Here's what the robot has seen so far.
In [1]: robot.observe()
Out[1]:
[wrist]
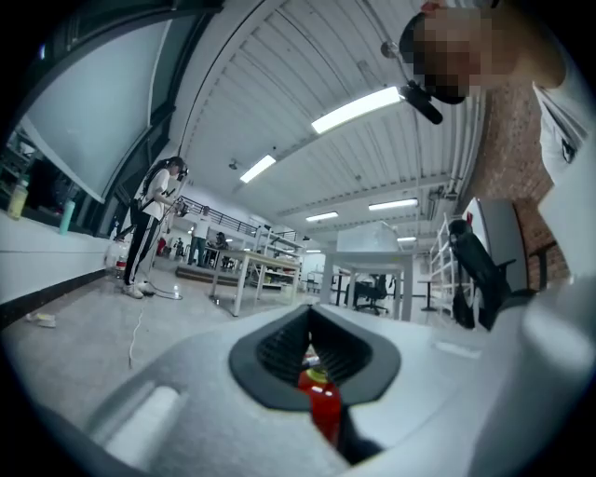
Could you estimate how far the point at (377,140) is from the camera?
That's 1.93 m.
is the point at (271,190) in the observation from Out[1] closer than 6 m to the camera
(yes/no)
yes
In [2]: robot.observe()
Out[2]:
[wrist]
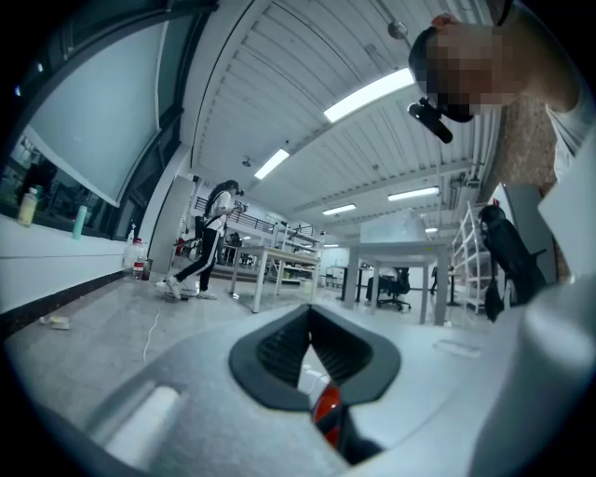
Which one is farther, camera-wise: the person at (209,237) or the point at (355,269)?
It would be the person at (209,237).
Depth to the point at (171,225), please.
About 1.99 m from the camera.
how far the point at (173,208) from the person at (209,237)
About 1.59 m apart.
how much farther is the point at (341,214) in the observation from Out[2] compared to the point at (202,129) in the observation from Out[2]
The point at (341,214) in the observation from Out[2] is 2.88 m farther back.
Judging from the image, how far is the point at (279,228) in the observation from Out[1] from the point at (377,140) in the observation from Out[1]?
Roughly 4.46 m.
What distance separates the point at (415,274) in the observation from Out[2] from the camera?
Somewhere near 4.74 m.
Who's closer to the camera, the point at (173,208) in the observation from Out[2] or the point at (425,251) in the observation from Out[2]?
Closer: the point at (425,251) in the observation from Out[2]
